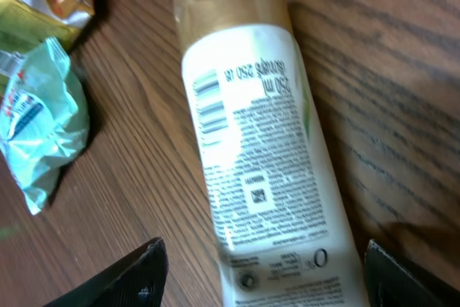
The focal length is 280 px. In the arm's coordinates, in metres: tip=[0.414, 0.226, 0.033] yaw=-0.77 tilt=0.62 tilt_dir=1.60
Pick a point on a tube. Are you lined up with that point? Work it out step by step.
Tube: at (290, 263)
Going straight down, the gripper lands at: (263, 253)
Offset right in the image ≈ 0.010 m
Offset up in the image ≈ -0.002 m
Image right, in the arm's axes = (cos(yaw), sin(yaw)) = (cos(-0.77), sin(-0.77)) = (0.718, -0.696)
Image up, in the arm's axes = (-sin(yaw), cos(yaw)) = (0.696, 0.718)
Move = offset right × image right + offset up × image up = 0.010 × (0.718, -0.696) + (-0.002) × (0.696, 0.718) = (0.006, -0.008) m
Target = tip + move = (0.414, 0.226) + (0.006, -0.008) = (0.420, 0.218) m
Length of the move = √(0.006² + (-0.008)²) = 0.010 m
Lined up (within 0.02 m)? 0.010 < 0.02, so yes
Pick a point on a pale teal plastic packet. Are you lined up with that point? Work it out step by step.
Pale teal plastic packet: at (42, 123)
Going straight down, the gripper lands at: (263, 253)
Offset right in the image ≈ -0.188 m
Offset up in the image ≈ 0.053 m
Image right, in the arm's axes = (cos(yaw), sin(yaw)) = (cos(-0.77), sin(-0.77)) = (0.718, -0.696)
Image up, in the arm's axes = (-sin(yaw), cos(yaw)) = (0.696, 0.718)
Move = offset right × image right + offset up × image up = -0.188 × (0.718, -0.696) + 0.053 × (0.696, 0.718) = (-0.098, 0.169) m
Target = tip + move = (0.414, 0.226) + (-0.098, 0.169) = (0.316, 0.395) m
Length of the move = √((-0.098)² + 0.169²) = 0.195 m
Lined up (within 0.02 m)? 0.195 ≥ 0.02, so no
